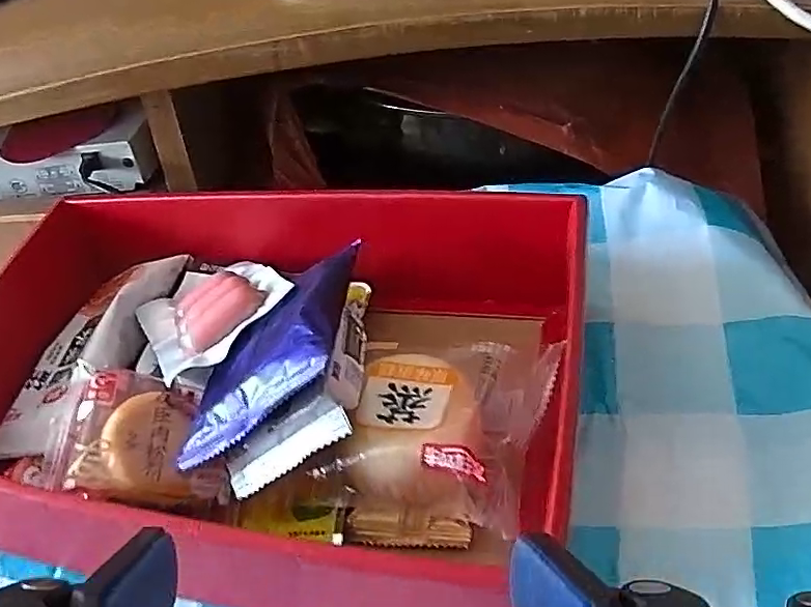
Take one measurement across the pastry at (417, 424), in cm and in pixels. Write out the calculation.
Real size ≈ 5.9 cm
Edge pixels: (394, 504), (437, 356)
Size in pixels = √((437 - 394)² + (504 - 356)²) = 154 px
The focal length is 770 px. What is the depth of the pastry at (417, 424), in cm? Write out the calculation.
Depth = focal length · real size / size in pixels = 770 · 5.9 / 154 = 29.5 cm
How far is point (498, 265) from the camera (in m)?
0.36
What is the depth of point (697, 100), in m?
0.49
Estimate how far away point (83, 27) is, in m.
0.43
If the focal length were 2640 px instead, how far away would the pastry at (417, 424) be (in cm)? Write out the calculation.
Depth = focal length · real size / size in pixels = 2640 · 5.9 / 154 = 101.1 cm
